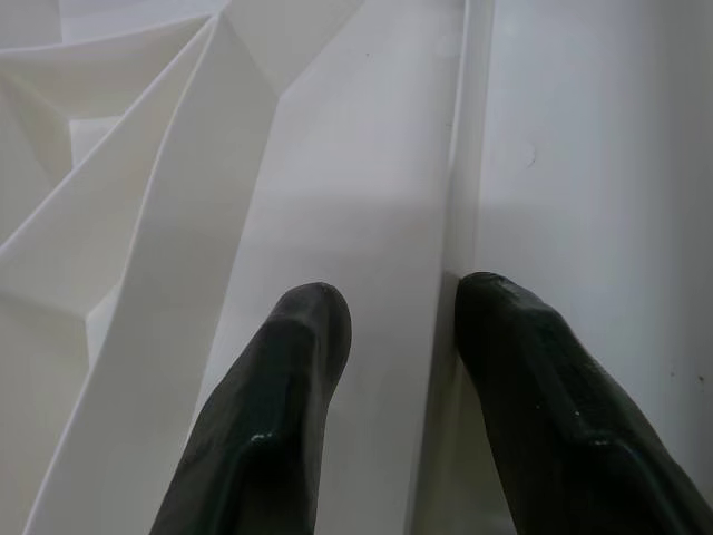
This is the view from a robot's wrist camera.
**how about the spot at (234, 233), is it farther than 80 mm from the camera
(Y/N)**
Y.

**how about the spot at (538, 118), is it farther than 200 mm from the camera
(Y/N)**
N.

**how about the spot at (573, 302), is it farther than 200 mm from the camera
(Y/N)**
N.

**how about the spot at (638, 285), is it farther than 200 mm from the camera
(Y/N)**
N.

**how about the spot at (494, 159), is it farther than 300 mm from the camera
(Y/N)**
N.

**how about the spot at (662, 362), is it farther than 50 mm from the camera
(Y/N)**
Y.

